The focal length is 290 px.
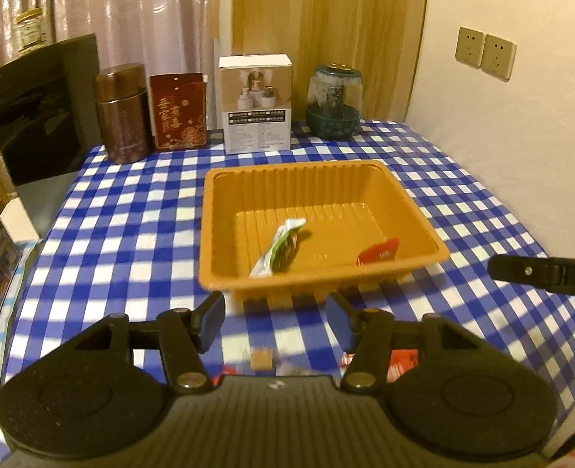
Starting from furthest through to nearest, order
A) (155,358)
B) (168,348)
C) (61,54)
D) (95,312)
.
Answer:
(61,54)
(95,312)
(155,358)
(168,348)

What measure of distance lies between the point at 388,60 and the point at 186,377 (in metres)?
0.814

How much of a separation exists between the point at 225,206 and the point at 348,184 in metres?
0.190

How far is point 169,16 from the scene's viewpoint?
991 millimetres

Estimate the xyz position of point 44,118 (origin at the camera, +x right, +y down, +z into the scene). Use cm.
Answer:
(-64.7, -30.6, 51.8)

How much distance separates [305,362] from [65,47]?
0.833 metres

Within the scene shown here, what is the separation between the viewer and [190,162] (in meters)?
0.530

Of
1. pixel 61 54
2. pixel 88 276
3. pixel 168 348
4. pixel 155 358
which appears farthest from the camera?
pixel 61 54

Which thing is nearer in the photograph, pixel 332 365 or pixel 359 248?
pixel 332 365

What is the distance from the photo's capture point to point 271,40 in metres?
0.538

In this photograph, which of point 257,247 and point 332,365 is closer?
point 332,365

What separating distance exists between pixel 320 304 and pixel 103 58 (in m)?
1.501

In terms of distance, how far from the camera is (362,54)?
61.1 centimetres

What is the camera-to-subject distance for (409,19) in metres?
0.555

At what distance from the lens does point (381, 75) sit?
2.171 feet

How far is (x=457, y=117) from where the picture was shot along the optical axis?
0.580 metres

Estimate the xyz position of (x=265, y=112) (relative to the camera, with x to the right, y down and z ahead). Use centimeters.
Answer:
(-4.1, -23.1, 51.6)

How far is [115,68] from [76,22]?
1077 millimetres

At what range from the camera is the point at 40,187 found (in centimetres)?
63.3

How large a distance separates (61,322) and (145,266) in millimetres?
135

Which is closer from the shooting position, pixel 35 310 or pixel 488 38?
pixel 35 310

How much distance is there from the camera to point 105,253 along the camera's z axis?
0.340 m

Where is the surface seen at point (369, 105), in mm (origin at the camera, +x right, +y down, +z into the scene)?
(231, -353, 720)
